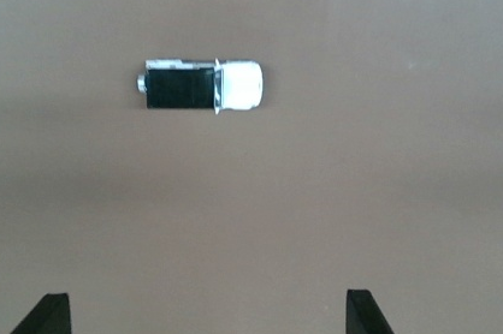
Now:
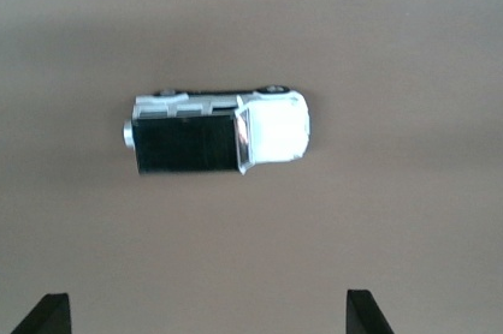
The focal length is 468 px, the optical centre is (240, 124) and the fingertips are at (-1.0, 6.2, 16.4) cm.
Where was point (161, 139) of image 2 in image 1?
[164, 83]
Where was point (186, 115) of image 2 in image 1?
[182, 69]
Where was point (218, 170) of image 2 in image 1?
[201, 108]
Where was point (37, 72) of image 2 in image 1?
[76, 40]
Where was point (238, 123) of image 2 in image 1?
[216, 77]
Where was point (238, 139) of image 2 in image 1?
[215, 88]
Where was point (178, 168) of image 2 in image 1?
[174, 106]
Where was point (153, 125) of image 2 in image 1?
[160, 73]
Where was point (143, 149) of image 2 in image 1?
[152, 90]
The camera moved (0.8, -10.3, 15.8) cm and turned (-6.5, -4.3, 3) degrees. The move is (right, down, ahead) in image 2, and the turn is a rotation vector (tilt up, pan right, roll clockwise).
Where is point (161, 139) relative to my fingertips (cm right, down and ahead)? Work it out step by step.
Match in image 1: (164, 83)
Lens distortion: small
Corrected for the turn = (164, 83) rotated by (6.5, 4.3, -3) degrees = (195, 33)
Disparity in y = 33 - 139 = -106 px
Pixels from centre = 33 - 124 = -91 px
Depth = (focal length * move down - pixels from centre * move ahead) / disparity = (468 * (-10.3) - (-91) * 15.8) / (-106) = (-4820.4 - (-1437.8)) / (-106) = -3382.6 / (-106) = 31.9 cm
Right of the camera = (x - centre x) * depth / focal length = (161 - 240) * 31.9 / 468 = -5.4 cm
Down from the camera = (y - centre y) * depth / focal length = (139 - 124) * 31.9 / 468 = 1.0 cm
Offset = (right, down, depth) - fingertips = (-5.4, 1.0, 31.9) - (-1.0, 6.2, 16.4) = (-4.4, -5.2, 15.5) cm
Is that point where the fingertips would close? no
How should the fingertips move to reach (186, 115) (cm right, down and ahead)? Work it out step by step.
Match in image 1: (182, 69)
Lens distortion: small
Corrected for the turn = (182, 69) rotated by (6.5, 4.3, -3) degrees = (212, 17)
Disparity in y = 17 - 115 = -98 px
Pixels from centre = 17 - 124 = -107 px
Depth = (focal length * move down - pixels from centre * move ahead) / disparity = (468 * (-10.3) - (-107) * 15.8) / (-98) = (-4820.4 - (-1690.6)) / (-98) = -3129.8 / (-98) = 31.9 cm
Right of the camera = (x - centre x) * depth / focal length = (186 - 240) * 31.9 / 468 = -3.7 cm
Down from the camera = (y - centre y) * depth / focal length = (115 - 124) * 31.9 / 468 = -0.6 cm
Offset = (right, down, depth) - fingertips = (-3.7, -0.6, 31.9) - (-1.0, 6.2, 16.4) = (-2.7, -6.8, 15.5) cm
Is that point where the fingertips would close? no
